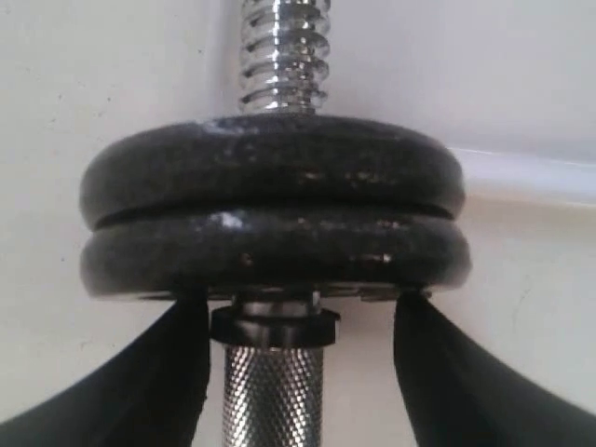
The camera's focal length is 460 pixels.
**What's the range from the camera to the black plate at column 270, row 163?**
around 8.0 cm

**Tell me how far into the scene the spot at pixel column 295, row 223 sits, measured from the camera.**
around 8.0 cm

**Tell me how far into the scene the spot at pixel column 186, row 242 sits, measured from the camera.**
around 8.2 cm

**What's the depth to the spot at pixel column 164, row 256?**
around 8.4 cm

